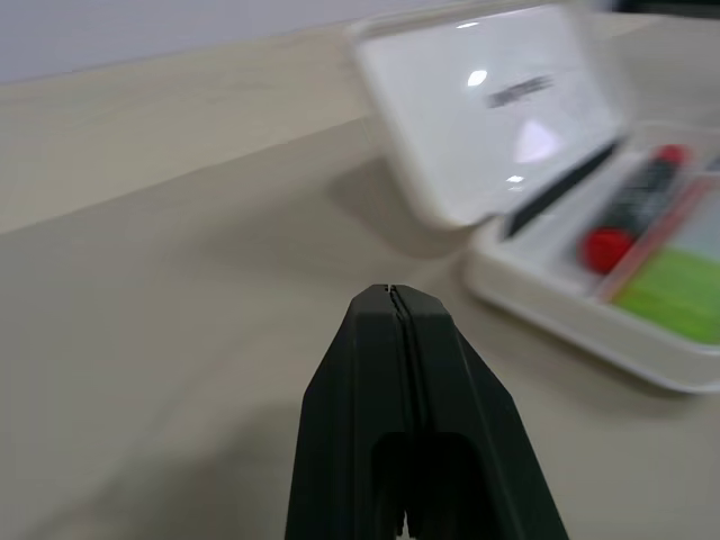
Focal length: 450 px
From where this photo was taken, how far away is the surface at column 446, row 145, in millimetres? I'd say 204 mm.
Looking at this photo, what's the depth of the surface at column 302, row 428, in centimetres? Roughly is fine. Roughly 6 cm from the viewpoint.
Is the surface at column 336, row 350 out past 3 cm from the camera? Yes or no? Yes
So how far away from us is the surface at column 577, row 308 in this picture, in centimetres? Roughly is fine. Depth: 15 cm.
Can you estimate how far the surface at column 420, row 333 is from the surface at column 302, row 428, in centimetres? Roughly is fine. About 2 cm, straight-line.
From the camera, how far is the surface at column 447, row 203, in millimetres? I'd estimate 196 mm.
